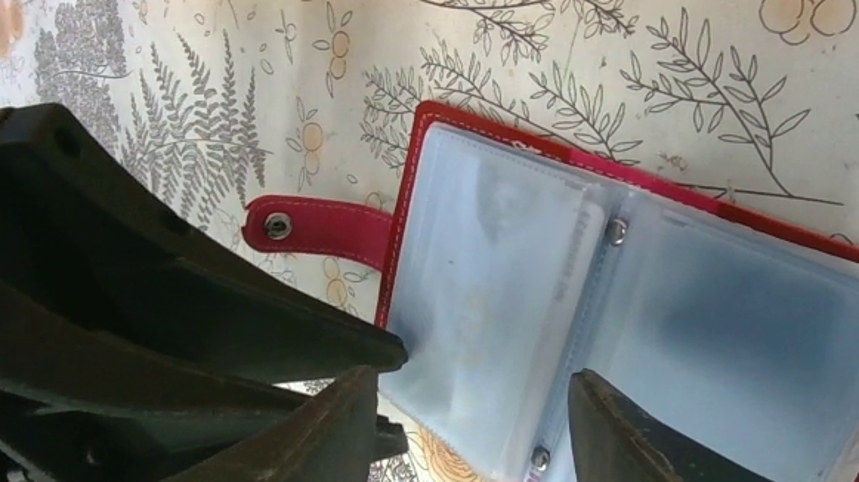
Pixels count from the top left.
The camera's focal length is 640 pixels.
what's the forward distance to the short red strap from the fingertips along the gripper's pointing direction
Answer:
About 8.0cm.
Distance from the end of the fingers to the card holder seen at column 806, row 352, please.
Answer:
About 7.3cm.
Which side would I find the short red strap on relative to my fingers, left or right?
Answer:
Left.
